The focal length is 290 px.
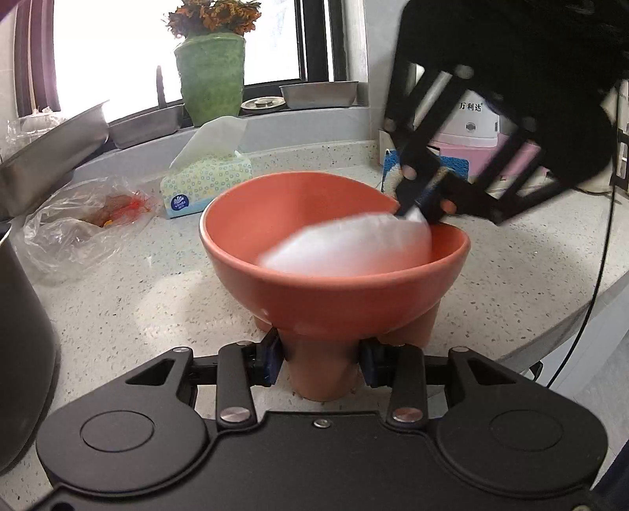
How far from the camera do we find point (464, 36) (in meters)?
0.098

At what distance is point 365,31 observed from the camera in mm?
390

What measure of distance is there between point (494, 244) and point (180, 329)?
30.1 cm

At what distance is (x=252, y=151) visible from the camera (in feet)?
1.492

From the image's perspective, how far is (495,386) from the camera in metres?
0.064

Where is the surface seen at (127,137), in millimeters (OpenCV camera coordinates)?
(-323, -201, 380)

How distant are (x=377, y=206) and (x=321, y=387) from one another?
11.9 cm

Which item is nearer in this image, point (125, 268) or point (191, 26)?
point (125, 268)

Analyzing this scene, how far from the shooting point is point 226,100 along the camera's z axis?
41.8 cm

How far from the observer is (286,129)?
0.451 metres

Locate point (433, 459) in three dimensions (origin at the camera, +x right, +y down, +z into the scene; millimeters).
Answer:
(21, 38, 43)

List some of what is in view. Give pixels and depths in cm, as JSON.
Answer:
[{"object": "orange bowl", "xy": [275, 212], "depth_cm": 19.8}, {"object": "bench", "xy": [130, 299], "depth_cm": 22.7}]

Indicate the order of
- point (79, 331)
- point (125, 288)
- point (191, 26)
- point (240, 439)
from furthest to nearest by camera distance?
point (191, 26), point (125, 288), point (79, 331), point (240, 439)

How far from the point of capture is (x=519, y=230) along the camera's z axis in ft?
0.953

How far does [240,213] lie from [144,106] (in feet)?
1.982

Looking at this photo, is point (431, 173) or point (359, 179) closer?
point (431, 173)

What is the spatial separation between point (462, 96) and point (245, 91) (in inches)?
21.95

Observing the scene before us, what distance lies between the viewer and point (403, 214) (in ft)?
0.542
